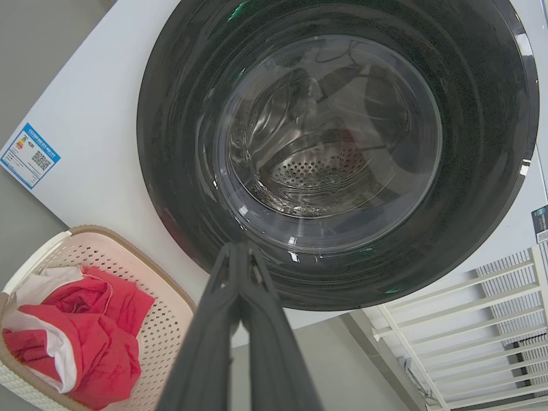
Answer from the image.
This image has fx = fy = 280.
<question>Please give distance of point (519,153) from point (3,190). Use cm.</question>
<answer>Best guess: 70.9 centimetres.</answer>
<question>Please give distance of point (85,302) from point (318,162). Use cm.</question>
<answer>Best guess: 38.8 centimetres.</answer>
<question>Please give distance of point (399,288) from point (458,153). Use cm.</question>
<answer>Best guess: 19.8 centimetres.</answer>
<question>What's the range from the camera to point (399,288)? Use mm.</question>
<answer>Maybe 414 millimetres.</answer>
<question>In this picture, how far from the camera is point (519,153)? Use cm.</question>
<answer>The camera is 31.2 centimetres from point (519,153).</answer>
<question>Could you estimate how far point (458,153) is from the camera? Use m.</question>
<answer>Depth: 0.336 metres.</answer>
